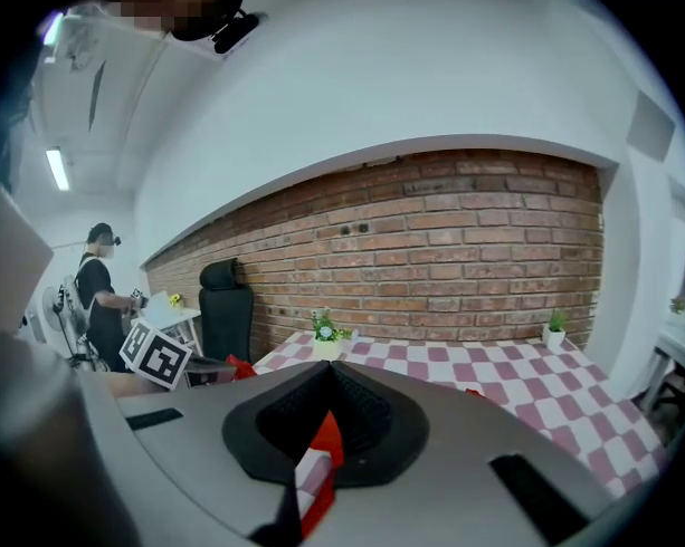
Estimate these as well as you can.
Kindly provide the distance between the spot at (208, 354) and the spot at (184, 261). I need it in millimetres.
986
Measure the spot at (210, 156) to the spot at (180, 290), straight line. I need it in millimetres.
1516
Who is nearer to the camera, the spot at (180, 290) or the spot at (210, 156)?
spot at (210, 156)
Find the depth of the spot at (184, 261). I need it in millimetres.
1229
Which object lies further away from the lens, the spot at (193, 294) or the spot at (208, 354)?
spot at (193, 294)
How far is the spot at (193, 294) away from the spot at (281, 282)? I need it in millimetres.
1165
